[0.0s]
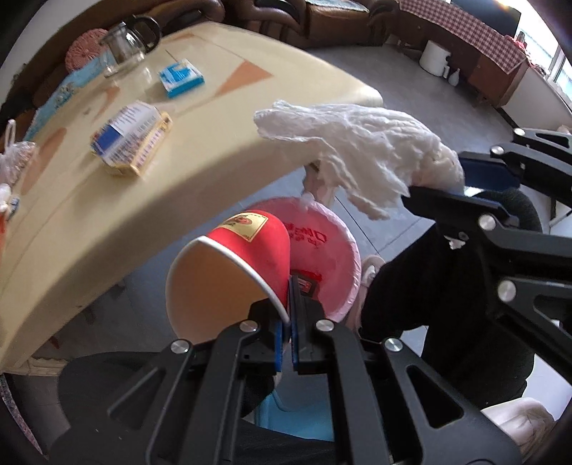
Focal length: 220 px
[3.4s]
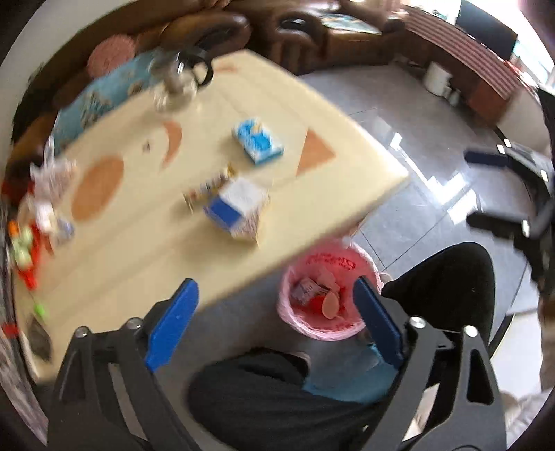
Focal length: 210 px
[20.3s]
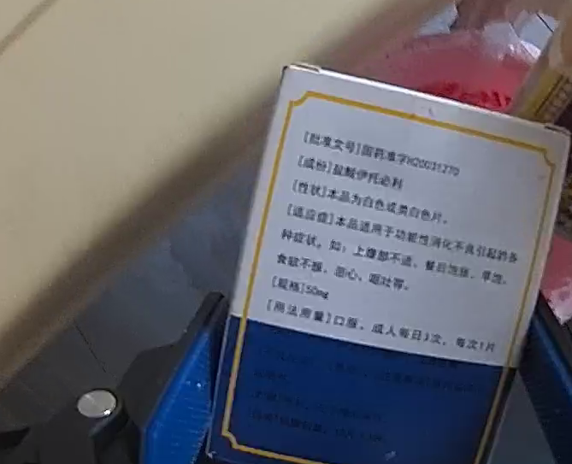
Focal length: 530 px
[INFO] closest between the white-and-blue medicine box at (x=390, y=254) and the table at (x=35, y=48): white-and-blue medicine box
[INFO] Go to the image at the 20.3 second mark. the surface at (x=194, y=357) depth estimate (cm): 9.8
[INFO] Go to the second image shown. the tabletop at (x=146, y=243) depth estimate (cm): 34.8
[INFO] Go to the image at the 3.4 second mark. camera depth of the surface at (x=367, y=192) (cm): 38.2
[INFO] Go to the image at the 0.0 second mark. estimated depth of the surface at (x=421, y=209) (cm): 8.8
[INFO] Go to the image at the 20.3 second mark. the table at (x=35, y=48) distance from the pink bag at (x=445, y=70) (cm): 33.7
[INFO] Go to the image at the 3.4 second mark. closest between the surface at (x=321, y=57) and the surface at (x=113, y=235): surface at (x=113, y=235)
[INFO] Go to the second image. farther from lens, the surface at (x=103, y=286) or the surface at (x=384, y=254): surface at (x=384, y=254)
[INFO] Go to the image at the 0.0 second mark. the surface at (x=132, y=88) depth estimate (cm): 30.0
